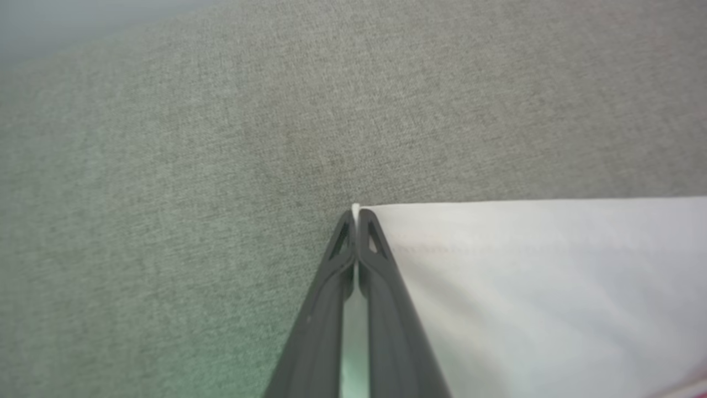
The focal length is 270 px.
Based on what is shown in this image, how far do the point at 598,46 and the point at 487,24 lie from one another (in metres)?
0.05

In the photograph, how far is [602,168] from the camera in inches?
3.76

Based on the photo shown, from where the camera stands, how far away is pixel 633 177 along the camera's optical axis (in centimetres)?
9.6

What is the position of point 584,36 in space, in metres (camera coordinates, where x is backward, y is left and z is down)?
(-0.109, -0.099, -0.075)

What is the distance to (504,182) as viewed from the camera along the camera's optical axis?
9.0 cm

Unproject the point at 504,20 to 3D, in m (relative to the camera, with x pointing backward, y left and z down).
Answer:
(-0.110, -0.064, -0.081)

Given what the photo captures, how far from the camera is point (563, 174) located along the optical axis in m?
0.10

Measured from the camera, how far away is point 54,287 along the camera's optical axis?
8.2 cm

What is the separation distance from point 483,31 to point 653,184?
8.9 centimetres

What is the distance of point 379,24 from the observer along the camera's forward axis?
110mm

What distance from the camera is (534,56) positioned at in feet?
0.35

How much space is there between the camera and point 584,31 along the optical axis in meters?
0.11

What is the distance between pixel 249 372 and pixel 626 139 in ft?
0.52

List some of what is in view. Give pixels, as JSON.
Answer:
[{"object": "white sleeve", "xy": [525, 287]}]
